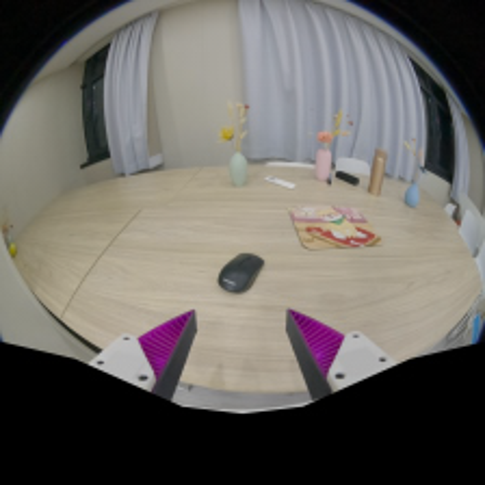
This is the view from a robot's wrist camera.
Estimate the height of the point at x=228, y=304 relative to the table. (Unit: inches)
0.0in
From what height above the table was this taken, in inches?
11.1in
